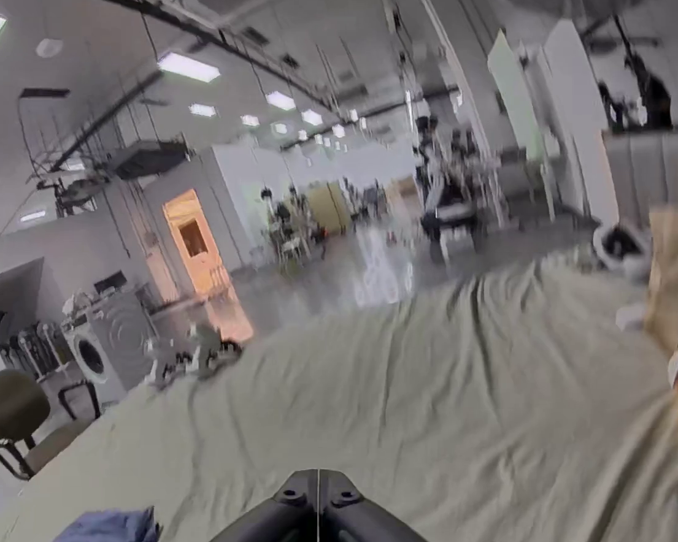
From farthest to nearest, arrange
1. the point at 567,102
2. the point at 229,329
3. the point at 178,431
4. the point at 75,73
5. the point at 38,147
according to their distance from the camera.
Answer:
the point at 38,147 > the point at 75,73 > the point at 229,329 > the point at 567,102 > the point at 178,431

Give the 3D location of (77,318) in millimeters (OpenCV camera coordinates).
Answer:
(-2105, 300, 2276)

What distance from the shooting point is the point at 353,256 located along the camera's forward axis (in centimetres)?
523.0

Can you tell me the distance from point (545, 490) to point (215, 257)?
7618mm

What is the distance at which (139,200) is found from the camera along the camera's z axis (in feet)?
23.574

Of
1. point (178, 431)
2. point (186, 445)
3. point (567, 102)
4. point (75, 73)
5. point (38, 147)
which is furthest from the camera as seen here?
point (38, 147)

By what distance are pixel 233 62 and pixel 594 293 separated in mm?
7496

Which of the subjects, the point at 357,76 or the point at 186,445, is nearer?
the point at 186,445

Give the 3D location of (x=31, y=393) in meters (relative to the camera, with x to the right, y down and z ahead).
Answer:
(-1.564, 0.549, 1.231)

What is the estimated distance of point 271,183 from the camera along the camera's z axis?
7454 mm

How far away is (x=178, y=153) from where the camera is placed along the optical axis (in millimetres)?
6984

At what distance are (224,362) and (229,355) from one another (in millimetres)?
51

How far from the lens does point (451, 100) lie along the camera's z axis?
6483 millimetres

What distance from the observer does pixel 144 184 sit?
23.631 feet

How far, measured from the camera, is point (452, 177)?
4.249 m

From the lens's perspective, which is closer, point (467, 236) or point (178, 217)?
point (467, 236)

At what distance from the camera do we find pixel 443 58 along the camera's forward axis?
6.282 metres

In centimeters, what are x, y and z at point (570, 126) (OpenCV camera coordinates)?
(221.0, -147.8, 276.7)

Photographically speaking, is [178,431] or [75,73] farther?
[75,73]

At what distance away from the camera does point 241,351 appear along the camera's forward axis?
1202 millimetres

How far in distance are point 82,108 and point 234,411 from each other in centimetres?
812.4

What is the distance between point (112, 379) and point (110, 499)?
2.291 m

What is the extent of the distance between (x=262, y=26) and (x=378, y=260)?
18.270 ft
